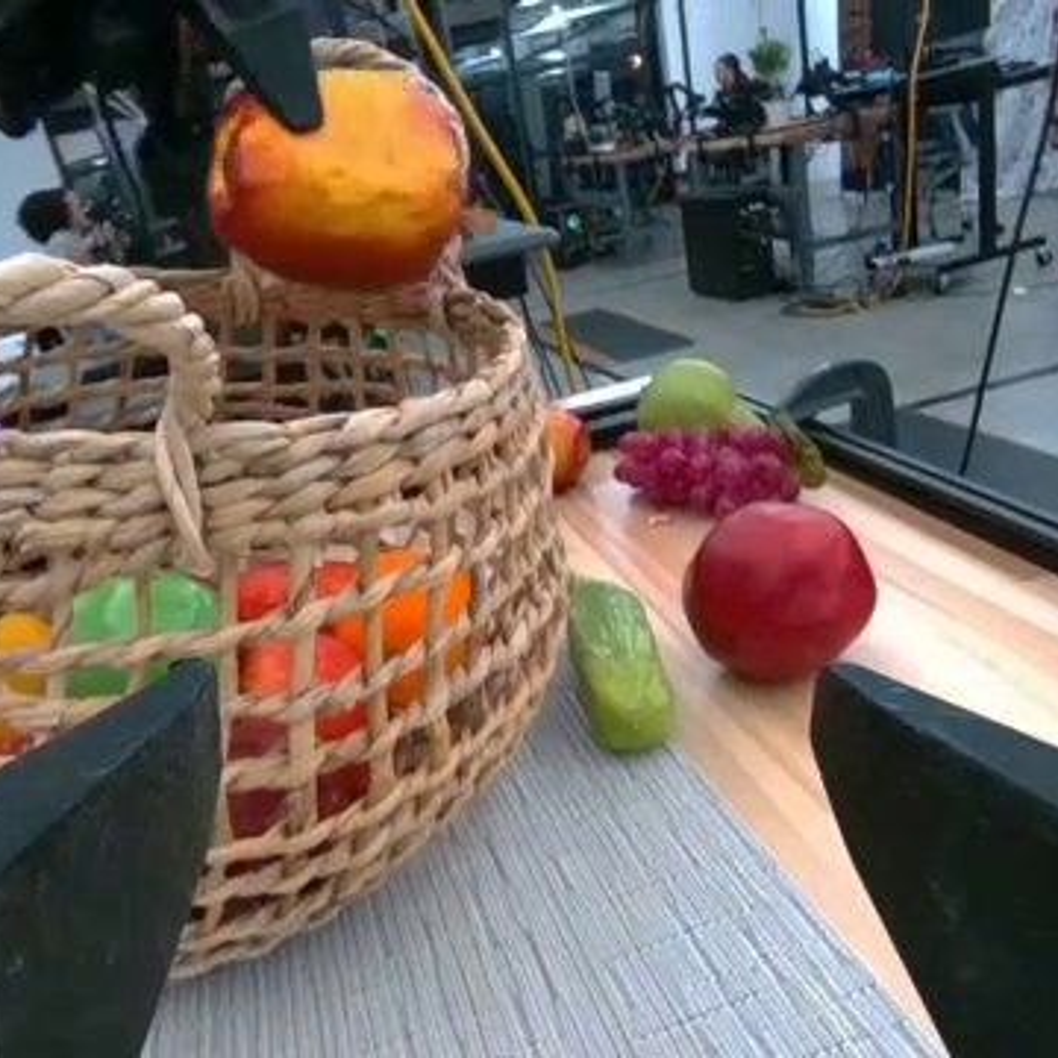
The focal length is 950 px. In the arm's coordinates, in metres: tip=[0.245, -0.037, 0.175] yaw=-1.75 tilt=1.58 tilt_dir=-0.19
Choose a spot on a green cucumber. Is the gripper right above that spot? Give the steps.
Green cucumber: pixel (624, 662)
Where the gripper would land: below the picture
Error right in the picture ≈ 0.037 m
Error up in the picture ≈ 0.265 m
Picture right, in the arm's axes = (cos(yaw), sin(yaw)) = (cos(-1.75), sin(-1.75)) = (-0.178, -0.984)
Picture up, in the arm's axes = (-sin(yaw), cos(yaw)) = (0.984, -0.178)
Move = error right × picture right + error up × picture up = 0.037 × (-0.178, -0.984) + 0.265 × (0.984, -0.178) = (0.254, -0.084) m
Target = tip + move = (0.245, -0.037) + (0.254, -0.084) = (0.499, -0.121) m
Length of the move = √(0.254² + (-0.084)²) = 0.268 m
Lined up (within 0.02 m)? 0.268 ≥ 0.02, so no
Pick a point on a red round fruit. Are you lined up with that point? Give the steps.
Red round fruit: pixel (780, 592)
Where the gripper would land: below the picture
Error right in the picture ≈ 0.107 m
Error up in the picture ≈ 0.273 m
Picture right, in the arm's axes = (cos(yaw), sin(yaw)) = (cos(-1.75), sin(-1.75)) = (-0.178, -0.984)
Picture up, in the arm's axes = (-sin(yaw), cos(yaw)) = (0.984, -0.178)
Move = error right × picture right + error up × picture up = 0.107 × (-0.178, -0.984) + 0.273 × (0.984, -0.178) = (0.250, -0.154) m
Target = tip + move = (0.245, -0.037) + (0.250, -0.154) = (0.495, -0.191) m
Length of the move = √(0.250² + (-0.154)²) = 0.294 m
Lined up (within 0.02 m)? 0.294 ≥ 0.02, so no
